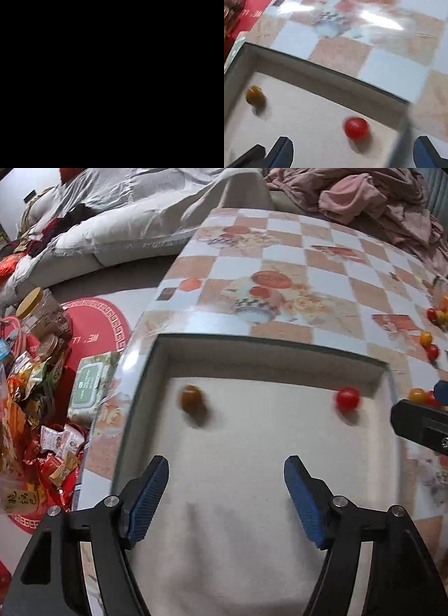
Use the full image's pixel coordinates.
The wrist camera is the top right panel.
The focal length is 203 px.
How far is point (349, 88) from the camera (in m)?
0.19
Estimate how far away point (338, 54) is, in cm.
22.6
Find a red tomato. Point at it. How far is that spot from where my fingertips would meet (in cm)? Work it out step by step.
Where the fingertips would meet: pixel (354, 143), depth: about 12.9 cm
Red tomato: pixel (355, 128), depth: about 17.2 cm
Forward = object depth - fingertip depth = 17.2 - 12.9 = 4.3 cm
Right of the fingertips: about 0.2 cm
Down from the fingertips: about -0.2 cm
Straight-line distance = sqrt(forward^2 + right^2 + down^2) = sqrt(4.3^2 + 0.2^2 + (-0.2)^2) = 4.3 cm
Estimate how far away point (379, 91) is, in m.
0.17
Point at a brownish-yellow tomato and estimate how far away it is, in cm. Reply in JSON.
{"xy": [255, 95], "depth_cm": 21.4}
